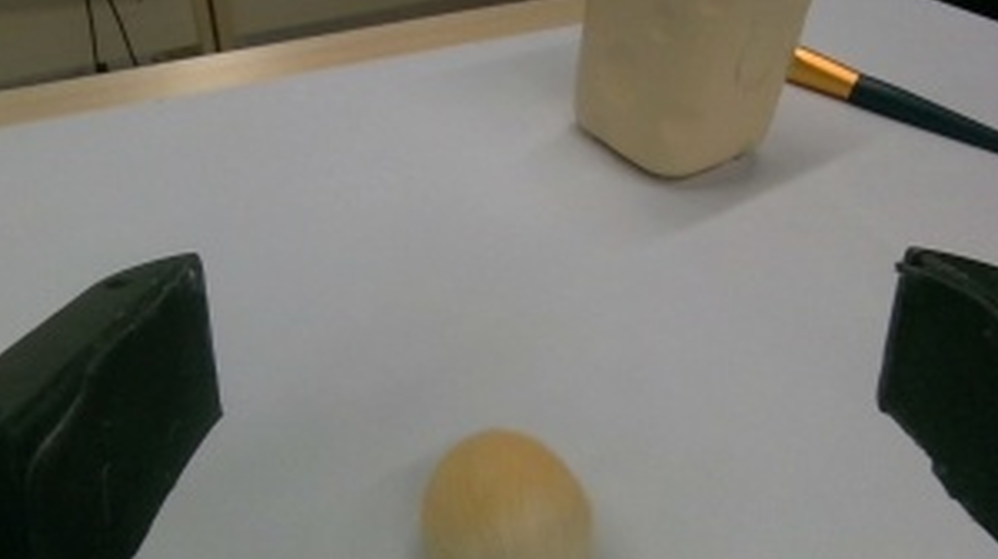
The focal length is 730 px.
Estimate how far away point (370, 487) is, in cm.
21.1
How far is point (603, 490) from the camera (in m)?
0.215
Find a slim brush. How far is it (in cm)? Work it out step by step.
Pixel: (507, 517)
Endpoints: (423, 534), (590, 529)
Apparent size = sqrt((590 - 423)**2 + (534 - 529)**2) = 167 px
Real size ~ 3.9 cm
Distance = focal length * real size / apparent size = 730 * 3.9 / 167 = 17.0 cm
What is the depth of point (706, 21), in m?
0.296
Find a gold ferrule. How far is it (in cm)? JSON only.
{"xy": [816, 71], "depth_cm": 43.6}
